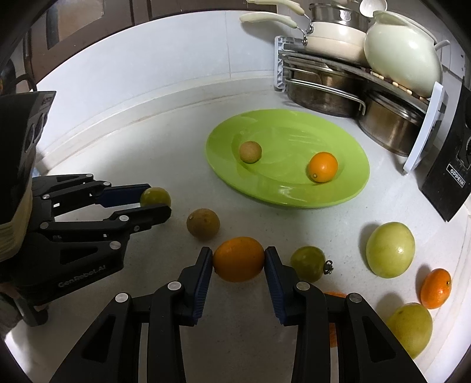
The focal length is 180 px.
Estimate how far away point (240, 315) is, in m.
0.117
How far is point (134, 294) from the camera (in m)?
0.126
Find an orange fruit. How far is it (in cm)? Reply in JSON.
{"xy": [239, 259], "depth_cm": 10.9}
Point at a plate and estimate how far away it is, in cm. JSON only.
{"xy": [290, 137], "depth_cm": 25.7}
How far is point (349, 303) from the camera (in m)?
0.060
